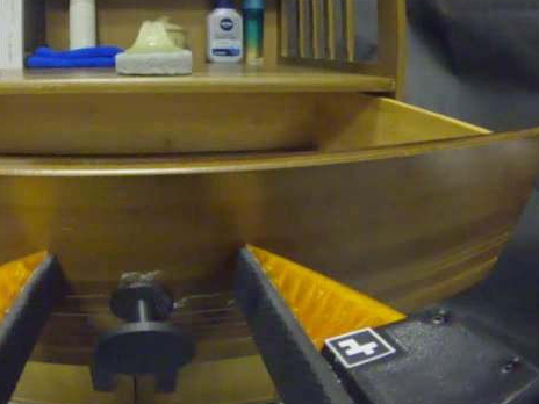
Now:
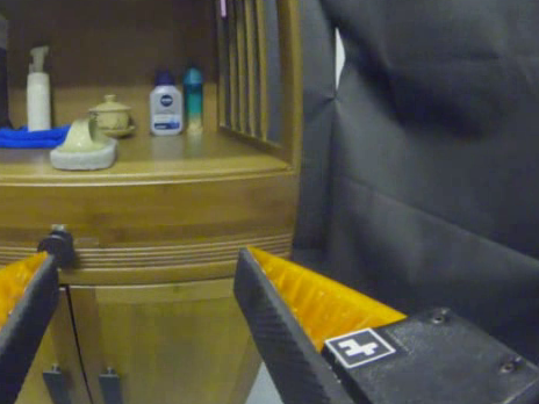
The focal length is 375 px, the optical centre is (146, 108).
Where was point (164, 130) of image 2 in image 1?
[223, 57]
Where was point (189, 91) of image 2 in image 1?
[249, 17]
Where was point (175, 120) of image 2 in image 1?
[236, 46]
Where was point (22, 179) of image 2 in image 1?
[77, 86]
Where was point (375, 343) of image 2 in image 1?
on the gripper
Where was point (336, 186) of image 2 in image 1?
hidden
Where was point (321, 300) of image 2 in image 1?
on the gripper
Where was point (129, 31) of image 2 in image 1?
out of view
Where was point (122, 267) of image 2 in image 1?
hidden
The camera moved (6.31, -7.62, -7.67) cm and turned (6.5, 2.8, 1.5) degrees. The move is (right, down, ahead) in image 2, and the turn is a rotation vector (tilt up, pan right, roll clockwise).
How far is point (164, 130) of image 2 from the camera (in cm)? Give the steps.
Match in image 1: (223, 57)
Lens distortion: too large to triangulate
Depth by eye ≈ 72.2 cm
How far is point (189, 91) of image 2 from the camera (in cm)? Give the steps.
Match in image 1: (249, 17)
Lens distortion: too large to triangulate
Depth by eye ≈ 73.6 cm
